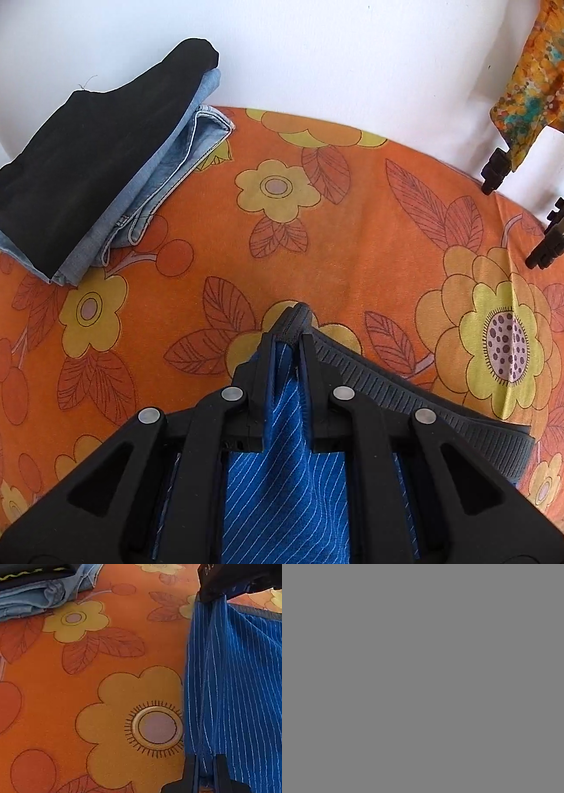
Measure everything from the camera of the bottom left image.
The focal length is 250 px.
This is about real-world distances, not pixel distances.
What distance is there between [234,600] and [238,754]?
0.21 metres

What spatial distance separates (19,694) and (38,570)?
11.2cm

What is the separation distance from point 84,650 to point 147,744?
9.9 centimetres

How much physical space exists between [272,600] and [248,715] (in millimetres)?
229

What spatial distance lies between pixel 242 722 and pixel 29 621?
219 mm

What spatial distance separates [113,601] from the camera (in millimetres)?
262

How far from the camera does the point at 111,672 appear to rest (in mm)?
193

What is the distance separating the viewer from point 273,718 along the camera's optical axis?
150 mm

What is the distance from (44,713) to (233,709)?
12.9 cm

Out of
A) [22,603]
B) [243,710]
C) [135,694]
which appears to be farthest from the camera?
[22,603]

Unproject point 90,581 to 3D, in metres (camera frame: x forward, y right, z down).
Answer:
(0.280, -0.064, -0.113)

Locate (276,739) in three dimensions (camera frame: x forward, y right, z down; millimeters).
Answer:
(140, 85, 39)

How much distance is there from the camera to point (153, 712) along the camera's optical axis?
17.0 centimetres

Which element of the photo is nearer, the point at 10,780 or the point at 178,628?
the point at 10,780

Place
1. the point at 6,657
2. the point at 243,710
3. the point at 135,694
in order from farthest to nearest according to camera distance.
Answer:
the point at 6,657 → the point at 135,694 → the point at 243,710

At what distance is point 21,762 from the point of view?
14.2 cm

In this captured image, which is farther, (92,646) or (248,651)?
(92,646)

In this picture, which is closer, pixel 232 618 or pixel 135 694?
pixel 135 694

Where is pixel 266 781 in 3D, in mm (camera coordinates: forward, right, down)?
(125, 71, 61)

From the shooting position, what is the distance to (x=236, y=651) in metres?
0.19

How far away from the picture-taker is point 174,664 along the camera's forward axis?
0.662 ft

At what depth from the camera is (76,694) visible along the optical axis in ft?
0.58

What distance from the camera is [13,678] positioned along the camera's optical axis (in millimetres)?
187
